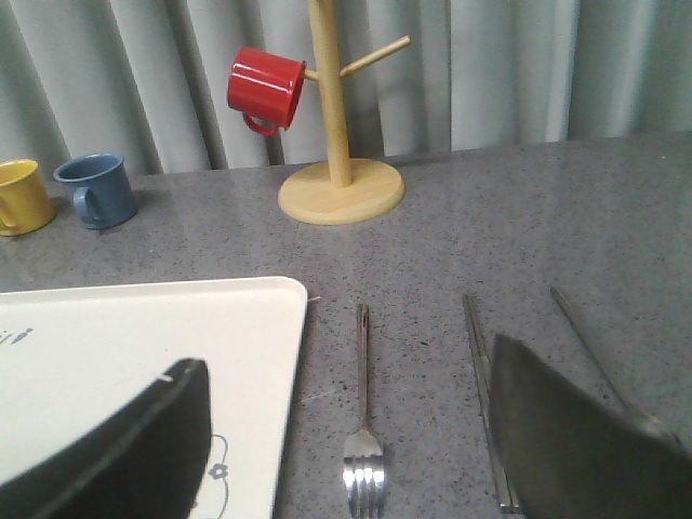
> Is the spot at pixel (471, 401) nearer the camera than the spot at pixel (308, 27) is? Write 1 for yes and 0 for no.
1
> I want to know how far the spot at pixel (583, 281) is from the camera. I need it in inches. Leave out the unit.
17.6
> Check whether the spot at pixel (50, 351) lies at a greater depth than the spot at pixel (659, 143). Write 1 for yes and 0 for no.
0
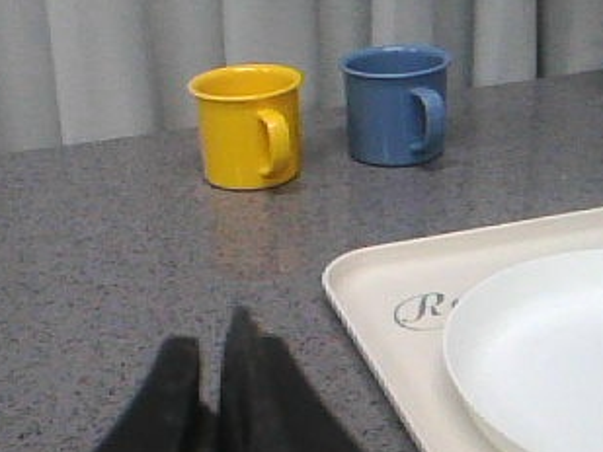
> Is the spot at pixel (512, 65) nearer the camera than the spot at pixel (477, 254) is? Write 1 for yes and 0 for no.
0
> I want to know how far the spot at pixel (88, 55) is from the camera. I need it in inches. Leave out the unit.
28.7
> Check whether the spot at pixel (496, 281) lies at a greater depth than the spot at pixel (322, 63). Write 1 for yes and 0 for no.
0
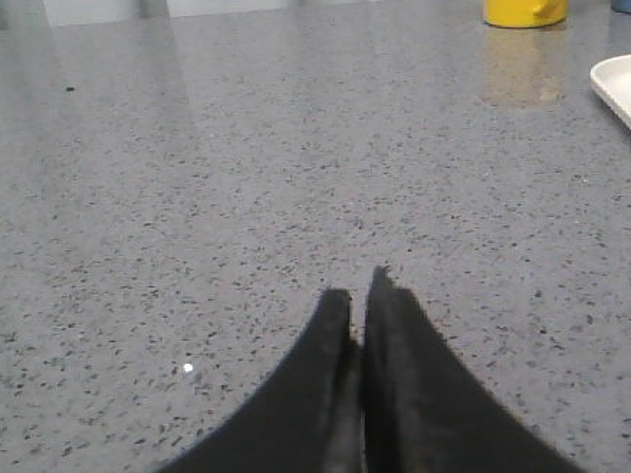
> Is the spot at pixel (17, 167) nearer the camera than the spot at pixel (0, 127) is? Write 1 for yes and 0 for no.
1
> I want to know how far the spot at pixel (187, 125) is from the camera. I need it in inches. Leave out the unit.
16.9
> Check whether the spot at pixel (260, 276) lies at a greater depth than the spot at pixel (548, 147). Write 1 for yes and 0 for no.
0
